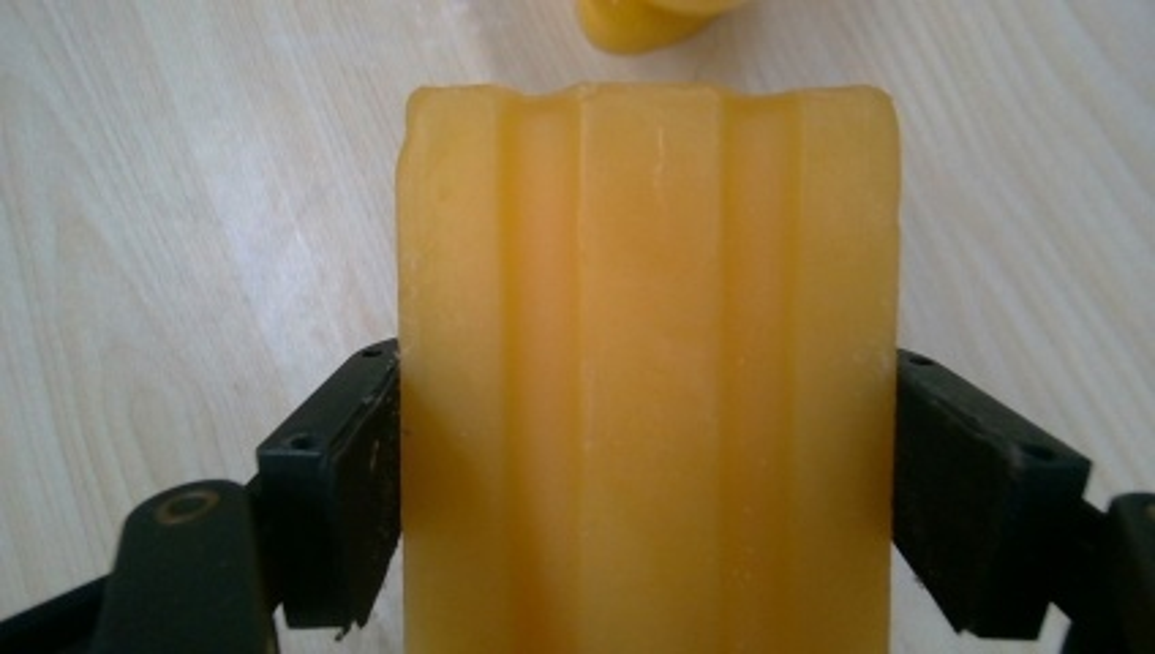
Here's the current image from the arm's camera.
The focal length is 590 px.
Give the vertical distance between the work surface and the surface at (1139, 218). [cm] 0.0
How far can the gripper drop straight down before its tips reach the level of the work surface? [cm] 4.7
